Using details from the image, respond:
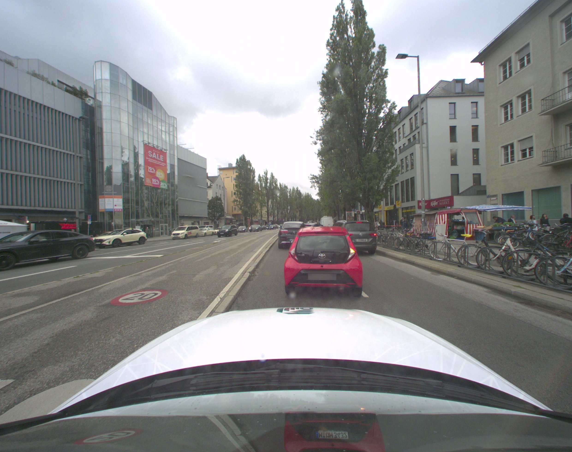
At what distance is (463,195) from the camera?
26882 millimetres

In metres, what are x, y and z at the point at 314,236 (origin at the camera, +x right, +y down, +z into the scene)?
(0.71, 0.24, 5.42)

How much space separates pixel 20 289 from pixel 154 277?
335cm

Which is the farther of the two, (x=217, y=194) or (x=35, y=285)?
(x=217, y=194)

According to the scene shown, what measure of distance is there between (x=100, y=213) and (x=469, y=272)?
4164 centimetres

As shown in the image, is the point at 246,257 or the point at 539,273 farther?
the point at 246,257

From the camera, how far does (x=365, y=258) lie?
9.30 m

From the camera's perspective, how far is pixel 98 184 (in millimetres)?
32851

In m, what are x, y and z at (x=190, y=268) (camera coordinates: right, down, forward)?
(-3.21, 1.39, 7.63)

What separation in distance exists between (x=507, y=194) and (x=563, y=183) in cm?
465

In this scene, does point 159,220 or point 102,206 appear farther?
point 159,220

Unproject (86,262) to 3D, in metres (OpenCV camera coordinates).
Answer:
(-9.58, 1.71, 11.04)

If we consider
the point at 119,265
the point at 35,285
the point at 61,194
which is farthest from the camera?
the point at 61,194

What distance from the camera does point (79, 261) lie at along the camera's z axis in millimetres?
11117

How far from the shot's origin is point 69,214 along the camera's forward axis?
32622 millimetres

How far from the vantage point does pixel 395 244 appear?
1086 cm

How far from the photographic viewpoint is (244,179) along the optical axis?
76263 millimetres

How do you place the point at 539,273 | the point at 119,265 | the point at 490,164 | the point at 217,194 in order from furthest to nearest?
1. the point at 217,194
2. the point at 490,164
3. the point at 119,265
4. the point at 539,273

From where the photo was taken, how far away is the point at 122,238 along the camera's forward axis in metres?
20.9

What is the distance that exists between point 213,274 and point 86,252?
417 inches

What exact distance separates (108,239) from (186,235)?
39.5 feet

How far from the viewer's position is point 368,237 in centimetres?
984

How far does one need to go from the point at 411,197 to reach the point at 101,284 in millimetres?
37180
